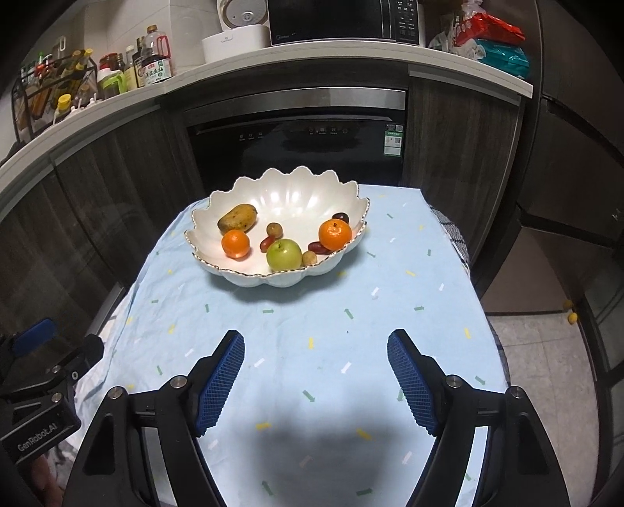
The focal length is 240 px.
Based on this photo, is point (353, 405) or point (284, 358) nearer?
point (353, 405)

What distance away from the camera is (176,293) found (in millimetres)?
327

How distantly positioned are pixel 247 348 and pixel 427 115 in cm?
59.8

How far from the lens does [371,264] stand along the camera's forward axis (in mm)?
345

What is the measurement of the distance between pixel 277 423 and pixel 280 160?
0.60 m

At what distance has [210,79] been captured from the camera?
426mm

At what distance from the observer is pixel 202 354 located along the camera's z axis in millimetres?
258

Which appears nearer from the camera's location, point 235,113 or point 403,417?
point 403,417

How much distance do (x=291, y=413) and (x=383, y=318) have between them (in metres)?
0.15

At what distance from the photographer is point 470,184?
1.778 feet

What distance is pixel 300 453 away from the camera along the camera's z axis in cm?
17.8

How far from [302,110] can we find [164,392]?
1.968 ft

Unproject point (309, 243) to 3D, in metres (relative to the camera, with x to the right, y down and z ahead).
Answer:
(-0.009, -0.039, 0.379)

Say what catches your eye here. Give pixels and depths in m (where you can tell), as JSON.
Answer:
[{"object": "green apple", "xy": [284, 255], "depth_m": 0.307}, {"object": "pale blue patterned cloth", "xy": [332, 319], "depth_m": 0.286}, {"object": "microwave", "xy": [343, 19]}, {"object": "brown mango", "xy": [238, 217], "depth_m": 0.387}, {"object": "white scalloped bowl", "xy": [296, 191], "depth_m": 0.447}]

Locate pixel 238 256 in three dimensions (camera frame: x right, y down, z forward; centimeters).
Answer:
(-11.5, -1.6, 34.9)

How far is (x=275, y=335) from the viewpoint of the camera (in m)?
0.28

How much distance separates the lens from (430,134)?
0.48 metres

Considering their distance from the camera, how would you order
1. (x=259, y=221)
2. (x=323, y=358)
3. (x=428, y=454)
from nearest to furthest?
1. (x=428, y=454)
2. (x=323, y=358)
3. (x=259, y=221)
